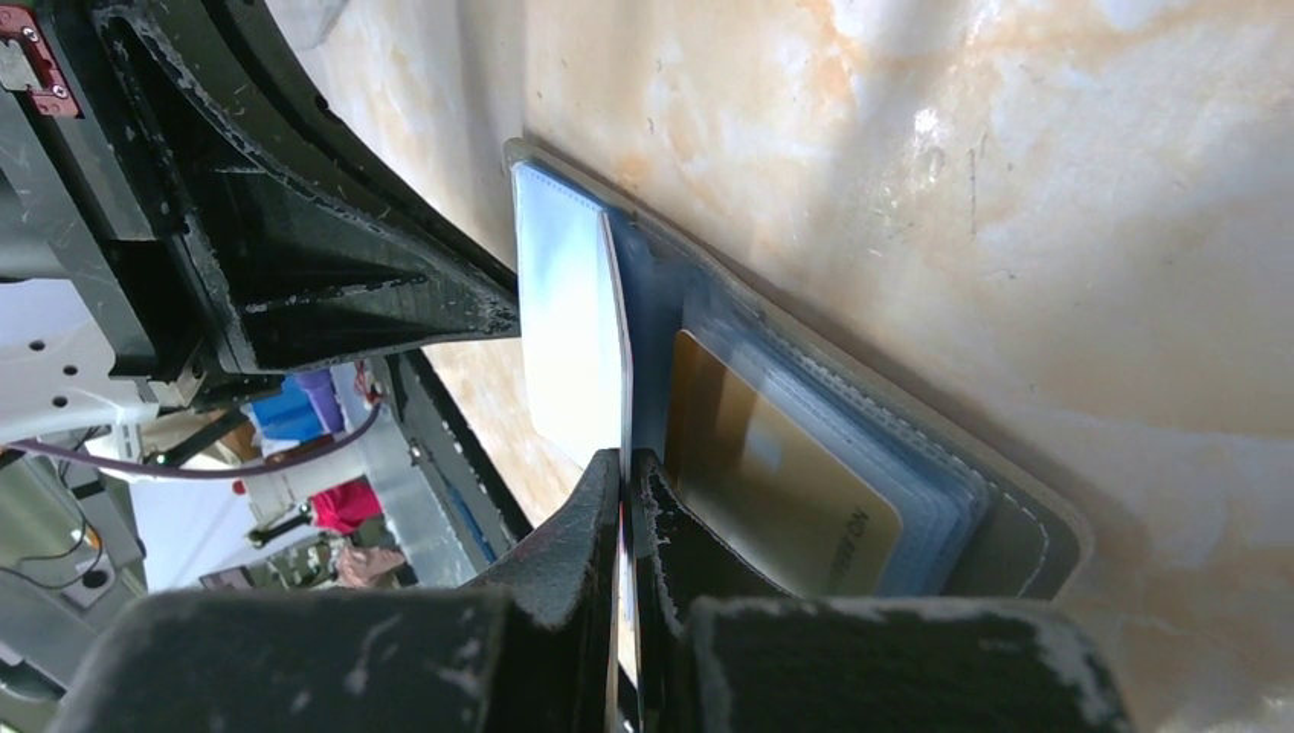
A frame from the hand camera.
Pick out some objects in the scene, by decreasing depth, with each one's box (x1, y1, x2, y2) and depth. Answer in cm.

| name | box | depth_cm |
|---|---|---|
| red cloth | [310, 478, 381, 534] | 281.7 |
| gold card | [665, 330, 902, 596] | 11.6 |

